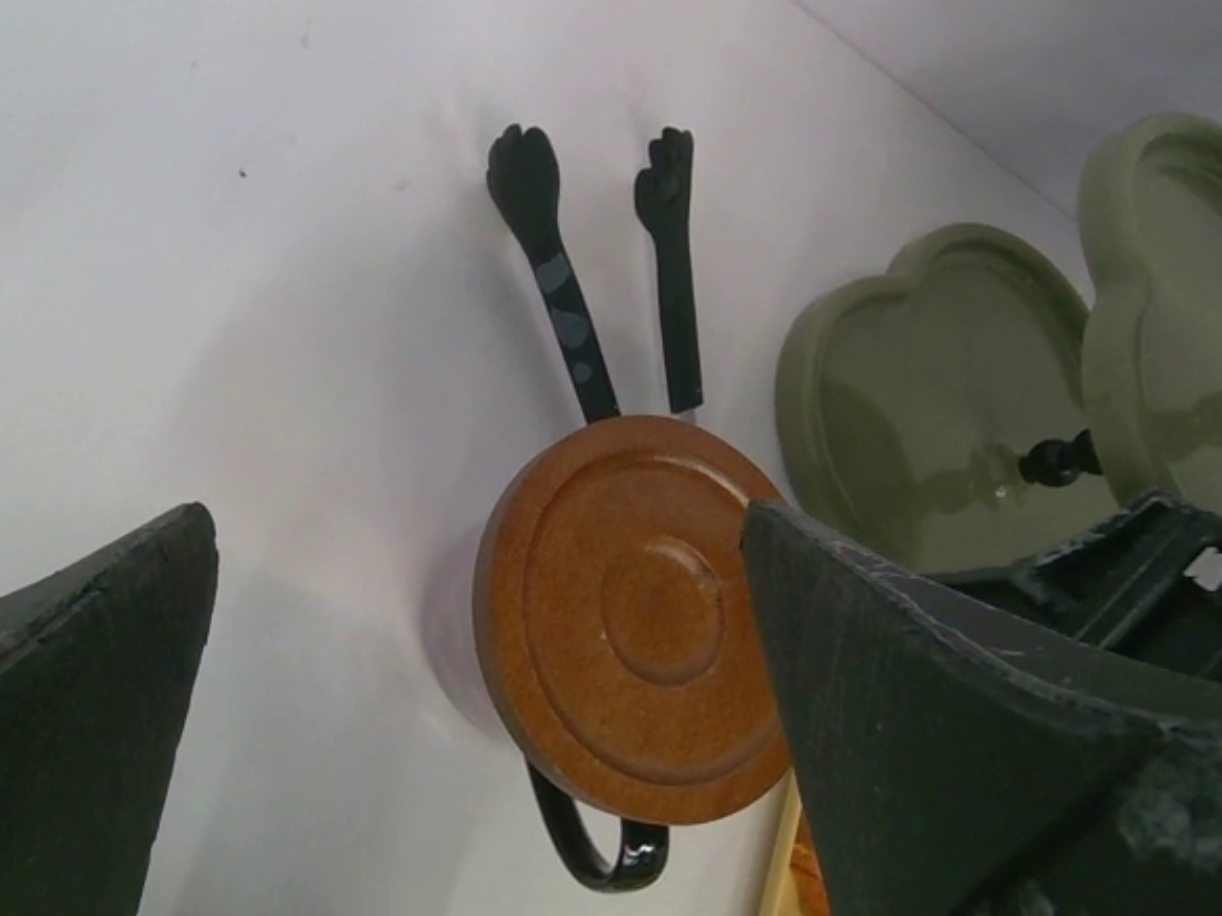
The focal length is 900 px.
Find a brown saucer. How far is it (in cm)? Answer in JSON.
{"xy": [611, 590], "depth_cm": 24.3}
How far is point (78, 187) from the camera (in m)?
0.311
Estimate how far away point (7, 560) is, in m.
0.269
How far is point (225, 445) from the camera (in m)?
0.306
